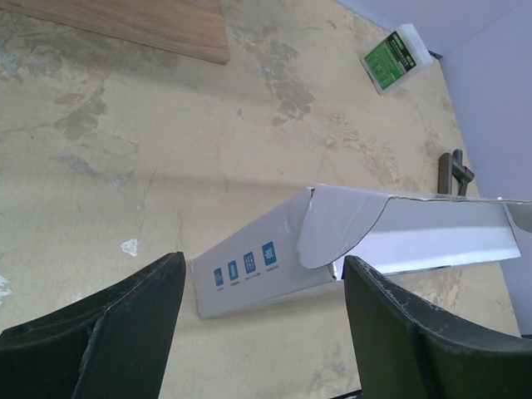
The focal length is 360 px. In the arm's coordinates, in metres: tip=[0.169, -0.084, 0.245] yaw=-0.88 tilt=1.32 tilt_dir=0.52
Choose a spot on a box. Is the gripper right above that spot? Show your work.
Box: at (410, 232)
Spot straight below the gripper: (130, 316)
Gap right in the picture ≈ 0.144 m
Gap up in the picture ≈ 0.049 m
Picture right, in the arm's axes = (cos(yaw), sin(yaw)) = (cos(-0.88), sin(-0.88)) = (0.637, -0.771)
Picture up, in the arm's axes = (-sin(yaw), cos(yaw)) = (0.771, 0.637)
Move = gap right * picture right + gap up * picture up = 0.144 * (0.637, -0.771) + 0.049 * (0.771, 0.637) = (0.130, -0.080) m
Goal = tip + move = (0.169, -0.084) + (0.130, -0.080) = (0.299, -0.164) m
Length of the move = sqrt(0.130^2 + (-0.080)^2) = 0.153 m
Lined up (within 0.02 m)? 0.153 >= 0.02, so no
